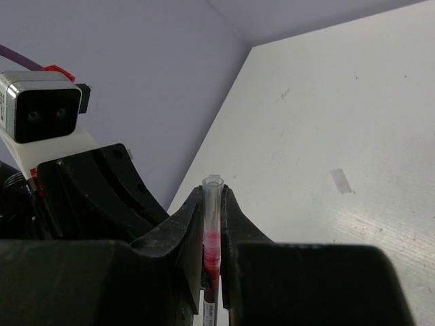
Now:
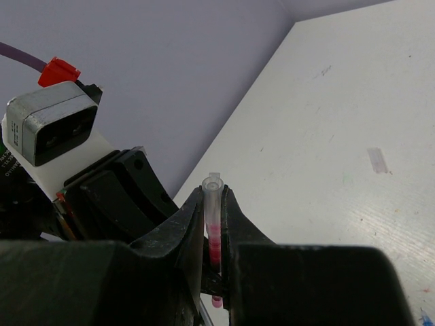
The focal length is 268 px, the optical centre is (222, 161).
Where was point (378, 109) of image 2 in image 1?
[336, 130]
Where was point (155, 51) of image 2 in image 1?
[118, 91]
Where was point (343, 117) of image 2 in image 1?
[305, 139]
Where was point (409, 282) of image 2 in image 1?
hidden
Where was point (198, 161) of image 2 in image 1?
[175, 192]
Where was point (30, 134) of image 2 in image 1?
moved
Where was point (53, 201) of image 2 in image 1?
moved
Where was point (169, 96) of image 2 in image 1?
[138, 133]
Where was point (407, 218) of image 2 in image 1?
[373, 235]
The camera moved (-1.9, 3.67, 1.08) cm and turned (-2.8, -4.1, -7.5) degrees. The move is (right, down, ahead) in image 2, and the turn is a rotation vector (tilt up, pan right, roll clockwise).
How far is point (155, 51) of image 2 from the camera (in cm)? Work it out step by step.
Same point in image 1: (118, 91)
Lens distortion: small
With the camera's turn undone = (118, 91) rotated by (2.8, 4.1, 7.5) degrees = (149, 67)
Disparity in y = 67 - 51 = 16 px
Pixels from centre = 67 - 161 = -94 px
Depth = (focal length · move down - pixels from centre · move ahead) / disparity = (268 · 3.67 - (-94) · 1.08) / 16 = (983.56 - (-101.52)) / 16 = 1085.08 / 16 = 67.8 cm
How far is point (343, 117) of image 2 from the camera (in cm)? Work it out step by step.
Same point in image 1: (305, 139)
Lens distortion: small
With the camera's turn undone = (305, 139) rotated by (2.8, 4.1, 7.5) degrees = (330, 138)
Disparity in y = 138 - 117 = 21 px
Pixels from centre = 138 - 161 = -23 px
Depth = (focal length · move down - pixels from centre · move ahead) / disparity = (268 · 3.67 - (-23) · 1.08) / 21 = (983.56 - (-24.84)) / 21 = 1008.4 / 21 = 48.0 cm
